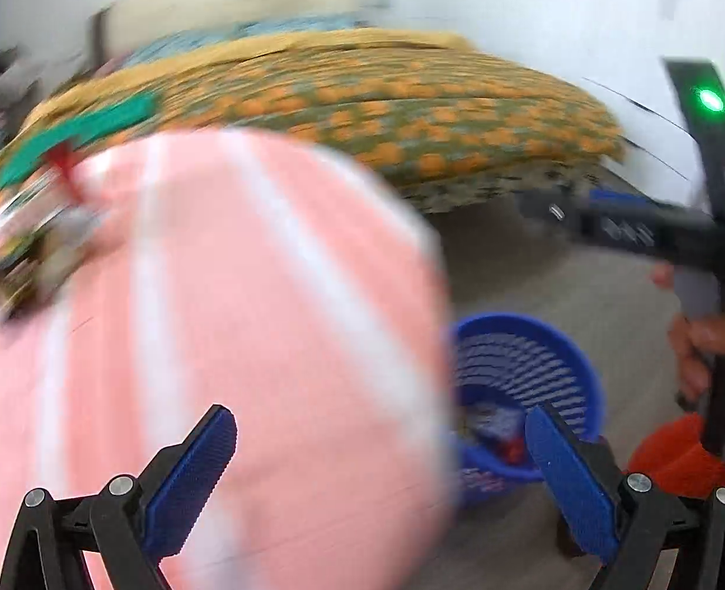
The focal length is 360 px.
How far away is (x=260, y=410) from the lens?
15.8cm

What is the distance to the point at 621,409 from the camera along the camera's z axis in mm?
644

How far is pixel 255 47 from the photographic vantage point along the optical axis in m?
1.00

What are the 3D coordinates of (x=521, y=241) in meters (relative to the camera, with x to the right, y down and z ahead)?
(0.510, -0.178, 1.072)

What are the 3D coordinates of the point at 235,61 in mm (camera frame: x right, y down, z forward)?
(-403, -731, 902)

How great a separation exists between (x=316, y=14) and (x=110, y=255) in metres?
2.39

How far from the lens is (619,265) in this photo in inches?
40.53

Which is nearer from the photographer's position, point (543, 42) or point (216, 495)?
point (216, 495)

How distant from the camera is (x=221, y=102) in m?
0.52

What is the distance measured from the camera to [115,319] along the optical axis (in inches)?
7.59

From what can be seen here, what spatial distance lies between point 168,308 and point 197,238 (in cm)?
7.4

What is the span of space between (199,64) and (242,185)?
0.96 meters

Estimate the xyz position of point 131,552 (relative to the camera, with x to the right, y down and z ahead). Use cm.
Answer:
(-4.3, 4.5, 4.2)

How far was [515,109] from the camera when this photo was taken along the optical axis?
721mm

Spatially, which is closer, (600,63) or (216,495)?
(216,495)

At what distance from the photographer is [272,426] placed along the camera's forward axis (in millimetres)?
152

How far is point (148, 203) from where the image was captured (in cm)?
29.8

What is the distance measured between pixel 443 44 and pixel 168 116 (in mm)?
1281

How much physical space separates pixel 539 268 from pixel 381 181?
62.8 cm

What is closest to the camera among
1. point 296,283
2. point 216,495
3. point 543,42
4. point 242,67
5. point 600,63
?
point 216,495

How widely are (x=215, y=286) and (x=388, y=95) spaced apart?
57.3cm

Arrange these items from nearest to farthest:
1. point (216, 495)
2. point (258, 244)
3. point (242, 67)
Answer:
point (216, 495) < point (258, 244) < point (242, 67)

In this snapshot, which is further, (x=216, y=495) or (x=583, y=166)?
(x=583, y=166)
